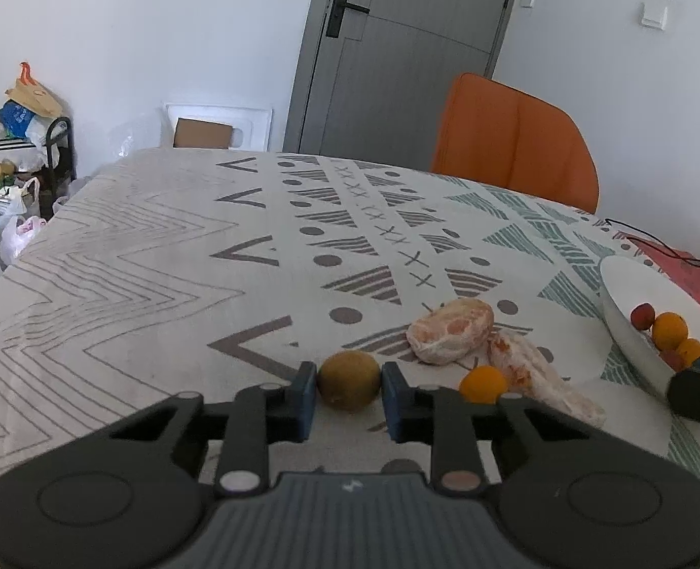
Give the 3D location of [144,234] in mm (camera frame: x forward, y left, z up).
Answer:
(234, 143, 35)

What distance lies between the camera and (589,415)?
16.4cm

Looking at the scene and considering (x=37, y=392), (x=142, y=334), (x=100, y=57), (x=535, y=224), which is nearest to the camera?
(x=37, y=392)

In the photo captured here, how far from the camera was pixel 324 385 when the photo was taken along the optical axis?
14.7 centimetres

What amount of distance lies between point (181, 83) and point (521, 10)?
151.6 cm

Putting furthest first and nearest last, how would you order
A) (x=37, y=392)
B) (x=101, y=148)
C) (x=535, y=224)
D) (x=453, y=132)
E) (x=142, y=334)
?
(x=101, y=148)
(x=453, y=132)
(x=535, y=224)
(x=142, y=334)
(x=37, y=392)

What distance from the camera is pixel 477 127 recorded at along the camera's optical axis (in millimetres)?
673

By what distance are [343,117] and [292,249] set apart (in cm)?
143.7

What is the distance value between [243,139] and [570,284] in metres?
1.464

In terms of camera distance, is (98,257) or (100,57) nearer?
(98,257)

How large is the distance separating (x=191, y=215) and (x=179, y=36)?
1.408 metres

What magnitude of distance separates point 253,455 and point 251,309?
0.134 metres

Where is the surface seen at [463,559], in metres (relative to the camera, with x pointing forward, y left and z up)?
(0.040, -0.016, -0.038)

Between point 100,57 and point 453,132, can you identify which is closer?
point 453,132

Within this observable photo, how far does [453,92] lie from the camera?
64.5cm

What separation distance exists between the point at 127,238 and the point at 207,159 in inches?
6.71

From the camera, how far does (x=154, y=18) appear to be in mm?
1071

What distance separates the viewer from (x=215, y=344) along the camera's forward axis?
0.170 metres

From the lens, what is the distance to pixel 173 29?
1.126 metres

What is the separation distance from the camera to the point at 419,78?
146.2 centimetres

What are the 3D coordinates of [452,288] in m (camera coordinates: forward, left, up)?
(0.257, -0.071, -0.003)

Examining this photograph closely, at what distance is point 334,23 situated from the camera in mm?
1253

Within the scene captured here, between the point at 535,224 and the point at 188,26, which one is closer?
the point at 535,224
